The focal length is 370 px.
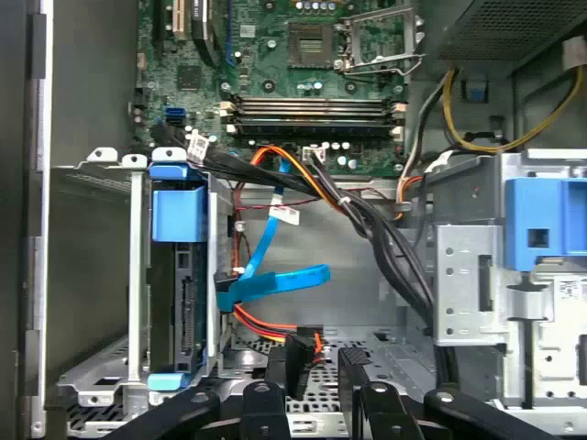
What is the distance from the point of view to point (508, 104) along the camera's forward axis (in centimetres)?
36.5

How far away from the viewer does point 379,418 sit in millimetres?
95

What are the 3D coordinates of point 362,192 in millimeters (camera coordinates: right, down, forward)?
(70, -32, 357)

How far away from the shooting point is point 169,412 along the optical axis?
101 mm

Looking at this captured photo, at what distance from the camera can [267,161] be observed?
1.105ft

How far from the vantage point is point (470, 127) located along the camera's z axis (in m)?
0.366

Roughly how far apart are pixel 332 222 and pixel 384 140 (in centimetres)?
9.6

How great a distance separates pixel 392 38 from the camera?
357mm

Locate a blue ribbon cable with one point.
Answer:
[274, 279]

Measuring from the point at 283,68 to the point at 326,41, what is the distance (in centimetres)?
5.1

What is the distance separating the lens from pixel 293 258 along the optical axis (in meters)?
0.363

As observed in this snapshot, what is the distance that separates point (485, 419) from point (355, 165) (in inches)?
11.05

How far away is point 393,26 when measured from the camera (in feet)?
1.170

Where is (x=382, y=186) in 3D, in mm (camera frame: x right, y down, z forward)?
(90, -37, 358)
